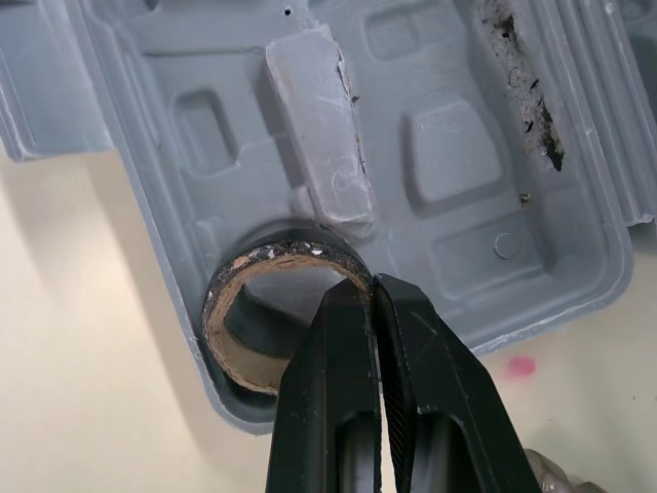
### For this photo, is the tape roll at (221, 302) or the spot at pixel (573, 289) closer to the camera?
Closer: the tape roll at (221, 302)

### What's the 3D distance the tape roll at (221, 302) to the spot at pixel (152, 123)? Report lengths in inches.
Close to 2.0 inches.

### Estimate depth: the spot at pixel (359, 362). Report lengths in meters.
0.067 meters.

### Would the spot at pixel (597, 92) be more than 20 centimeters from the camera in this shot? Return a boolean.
false

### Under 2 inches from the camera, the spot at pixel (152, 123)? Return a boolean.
false

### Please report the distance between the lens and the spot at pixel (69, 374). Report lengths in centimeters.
Roughly 11.9 centimeters.

